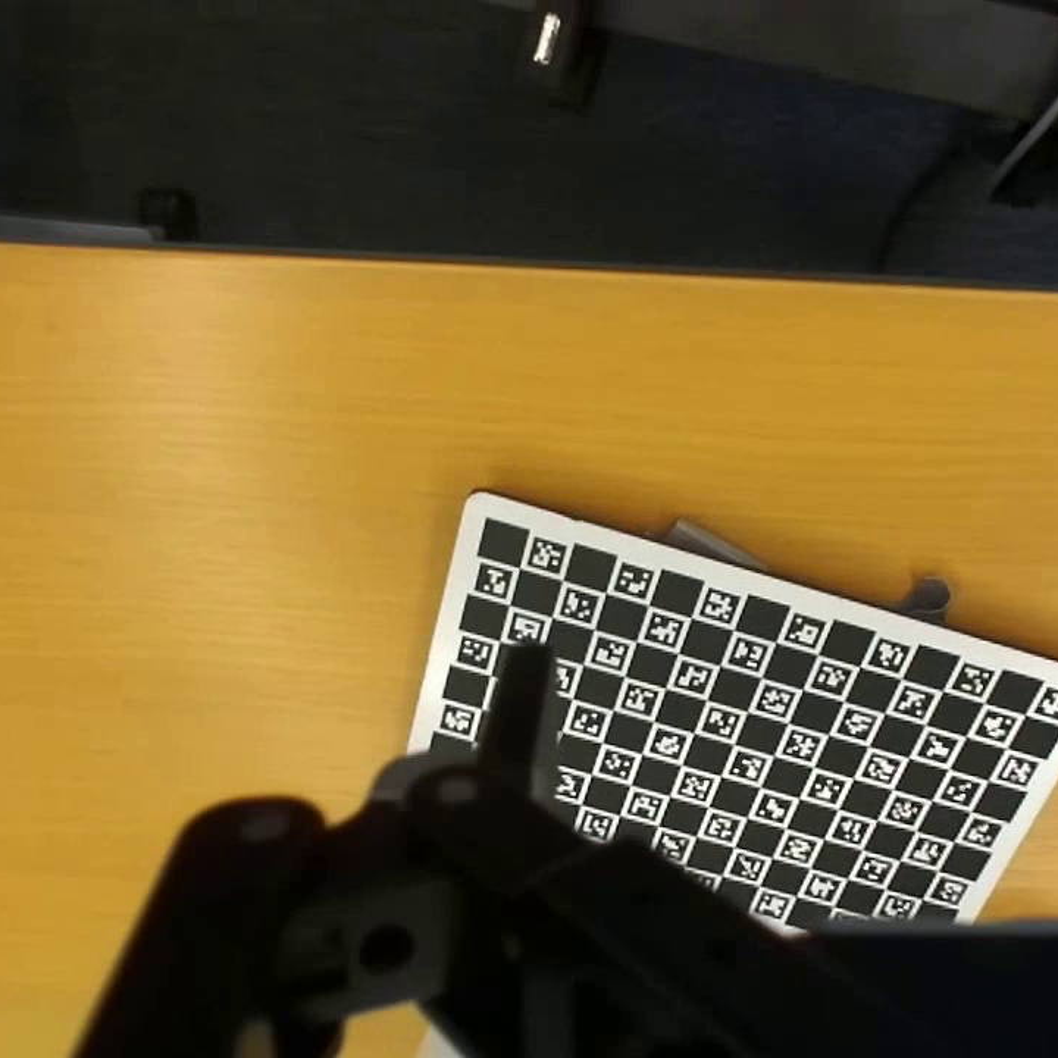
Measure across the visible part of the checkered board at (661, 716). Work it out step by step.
Actual size ≈ 29.5 cm
Edge pixels: (433, 649), (1029, 825)
Size in the image = sqrt((1029 - 433)^2 + (825 - 649)^2) = 621 px
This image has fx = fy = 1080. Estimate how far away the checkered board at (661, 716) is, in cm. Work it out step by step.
Distance = focal length * actual size / size in the image = 1080 * 29.5 / 621 = 51.3 cm
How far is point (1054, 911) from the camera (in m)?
0.55
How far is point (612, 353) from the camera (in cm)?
45.9
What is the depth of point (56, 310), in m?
0.47
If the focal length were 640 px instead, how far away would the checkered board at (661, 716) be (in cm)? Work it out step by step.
Distance = focal length * actual size / size in the image = 640 * 29.5 / 621 = 30.4 cm
